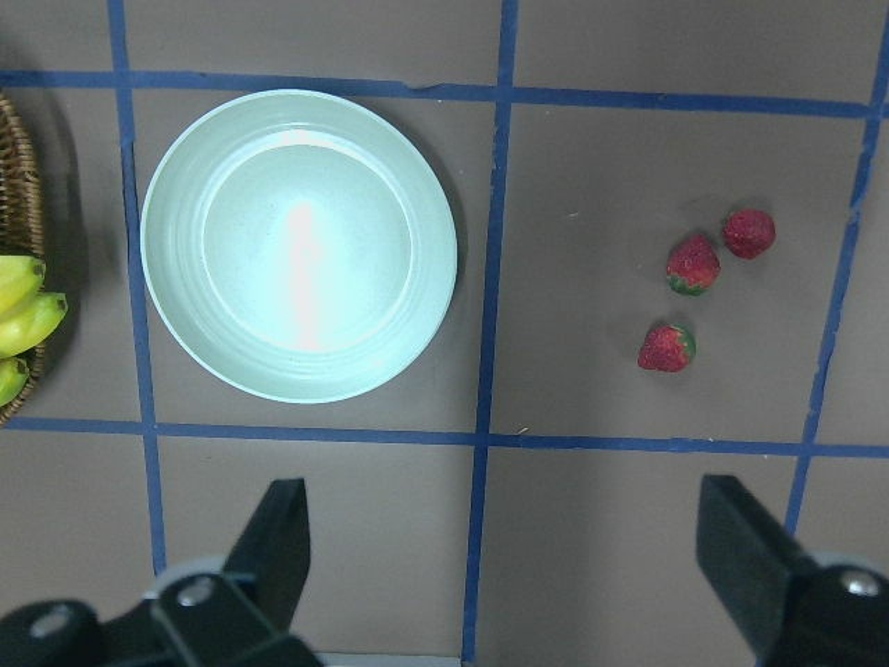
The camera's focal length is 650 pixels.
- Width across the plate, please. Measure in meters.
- 0.196 metres
